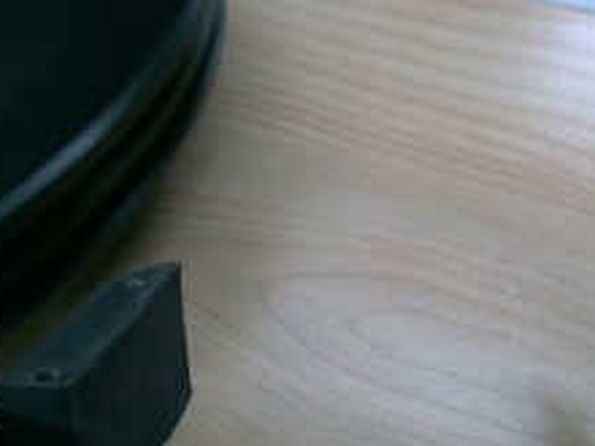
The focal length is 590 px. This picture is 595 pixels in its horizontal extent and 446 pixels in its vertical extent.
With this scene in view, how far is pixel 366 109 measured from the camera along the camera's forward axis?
0.527 ft

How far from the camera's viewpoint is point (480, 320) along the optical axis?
0.399 feet

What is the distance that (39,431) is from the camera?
0.06 metres

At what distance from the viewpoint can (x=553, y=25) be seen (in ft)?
0.56

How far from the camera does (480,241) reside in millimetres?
133

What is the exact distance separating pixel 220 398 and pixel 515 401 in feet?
0.19

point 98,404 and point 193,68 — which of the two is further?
point 193,68

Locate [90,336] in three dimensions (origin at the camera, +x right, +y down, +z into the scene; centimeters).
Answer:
(-2.4, 1.3, 7.1)

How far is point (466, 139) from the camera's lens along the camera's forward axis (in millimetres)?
151

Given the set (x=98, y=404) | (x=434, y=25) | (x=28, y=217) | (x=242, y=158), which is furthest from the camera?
(x=434, y=25)

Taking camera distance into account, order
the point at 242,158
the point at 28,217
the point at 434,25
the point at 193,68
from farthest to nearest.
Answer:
the point at 434,25, the point at 242,158, the point at 193,68, the point at 28,217

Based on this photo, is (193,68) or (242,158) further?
(242,158)

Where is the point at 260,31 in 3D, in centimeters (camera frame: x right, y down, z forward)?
(-1.0, -5.8, 18.4)

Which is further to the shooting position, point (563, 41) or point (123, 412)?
point (563, 41)

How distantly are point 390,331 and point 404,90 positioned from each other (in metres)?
0.07

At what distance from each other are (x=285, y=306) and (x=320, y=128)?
5.3cm

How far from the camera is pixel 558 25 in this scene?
0.564 ft

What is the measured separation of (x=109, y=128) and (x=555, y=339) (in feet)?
0.31

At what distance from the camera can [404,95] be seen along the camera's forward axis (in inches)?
6.38

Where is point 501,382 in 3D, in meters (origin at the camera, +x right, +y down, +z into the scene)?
(0.041, 0.032, 0.113)

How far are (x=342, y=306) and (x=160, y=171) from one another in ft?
0.15

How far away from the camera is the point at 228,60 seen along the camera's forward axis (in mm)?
177

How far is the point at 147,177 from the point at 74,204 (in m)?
0.02
